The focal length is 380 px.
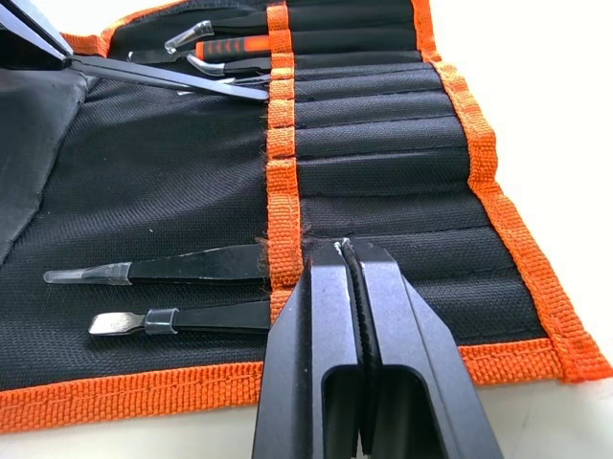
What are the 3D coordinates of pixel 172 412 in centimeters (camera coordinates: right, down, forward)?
(-3.2, 4.5, 9.0)

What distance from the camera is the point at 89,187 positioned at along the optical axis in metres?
0.136

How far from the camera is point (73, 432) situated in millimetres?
90

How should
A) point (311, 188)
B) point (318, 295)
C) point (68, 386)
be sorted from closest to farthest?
point (318, 295)
point (68, 386)
point (311, 188)

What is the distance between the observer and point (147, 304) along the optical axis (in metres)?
0.107

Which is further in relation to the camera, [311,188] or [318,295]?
[311,188]

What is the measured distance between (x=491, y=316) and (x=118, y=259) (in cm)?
10.8

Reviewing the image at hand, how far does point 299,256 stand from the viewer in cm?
10.5

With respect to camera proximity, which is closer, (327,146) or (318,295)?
(318,295)

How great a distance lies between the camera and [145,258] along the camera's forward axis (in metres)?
0.114

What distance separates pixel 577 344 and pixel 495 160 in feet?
0.201

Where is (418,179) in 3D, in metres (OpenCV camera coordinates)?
(0.036, -0.016, 0.122)

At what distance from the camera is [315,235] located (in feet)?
0.367

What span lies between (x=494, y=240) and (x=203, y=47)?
0.157 meters

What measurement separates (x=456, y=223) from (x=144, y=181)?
0.356ft

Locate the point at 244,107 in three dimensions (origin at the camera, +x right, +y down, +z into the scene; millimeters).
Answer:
(-25, -49, 152)

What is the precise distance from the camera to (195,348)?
0.095 meters

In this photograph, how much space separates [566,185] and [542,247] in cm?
2.7

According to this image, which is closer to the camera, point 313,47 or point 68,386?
point 68,386

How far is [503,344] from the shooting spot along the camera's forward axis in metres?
0.091

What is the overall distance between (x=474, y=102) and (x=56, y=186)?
6.27 inches

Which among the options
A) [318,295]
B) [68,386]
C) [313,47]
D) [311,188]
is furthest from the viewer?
[313,47]

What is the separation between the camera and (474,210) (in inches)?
4.61
